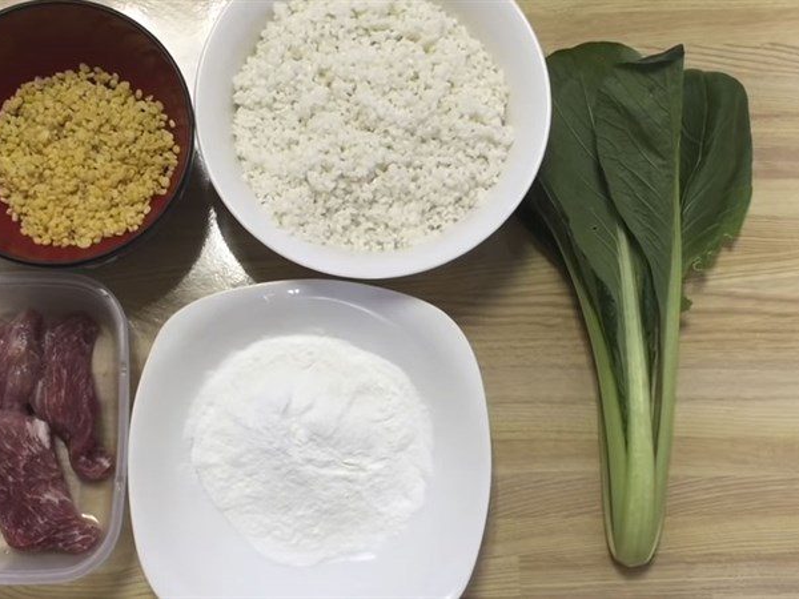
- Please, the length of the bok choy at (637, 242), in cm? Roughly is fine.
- 27 cm
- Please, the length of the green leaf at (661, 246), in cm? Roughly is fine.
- 26 cm
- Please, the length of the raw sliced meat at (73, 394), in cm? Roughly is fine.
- 9 cm
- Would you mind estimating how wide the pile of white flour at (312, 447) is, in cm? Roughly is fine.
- 13 cm
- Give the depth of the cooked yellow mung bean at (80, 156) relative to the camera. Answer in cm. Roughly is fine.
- 60 cm
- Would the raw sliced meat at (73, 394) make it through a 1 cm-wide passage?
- no
